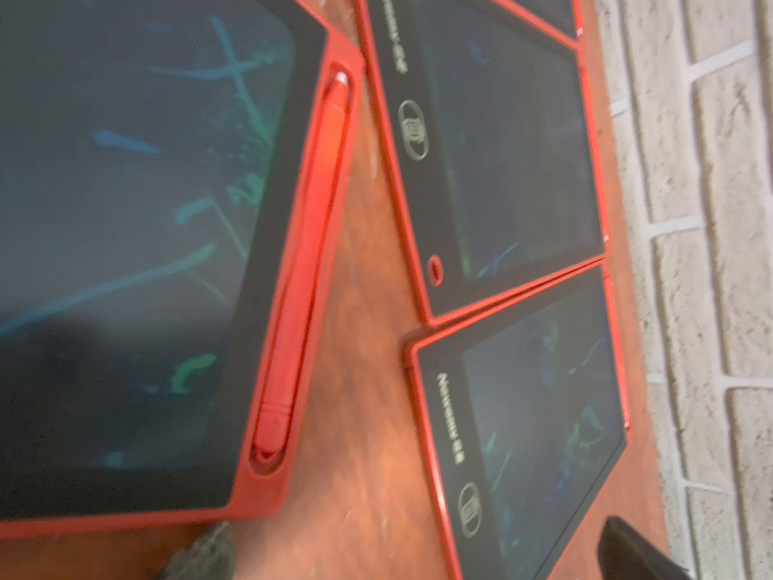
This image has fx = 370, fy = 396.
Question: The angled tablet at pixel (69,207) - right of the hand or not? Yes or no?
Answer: No

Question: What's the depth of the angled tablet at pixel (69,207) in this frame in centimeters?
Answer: 7.6 cm

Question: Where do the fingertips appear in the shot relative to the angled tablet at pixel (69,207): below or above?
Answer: Below

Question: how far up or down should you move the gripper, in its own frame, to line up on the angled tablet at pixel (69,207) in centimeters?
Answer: Up 7.3 cm

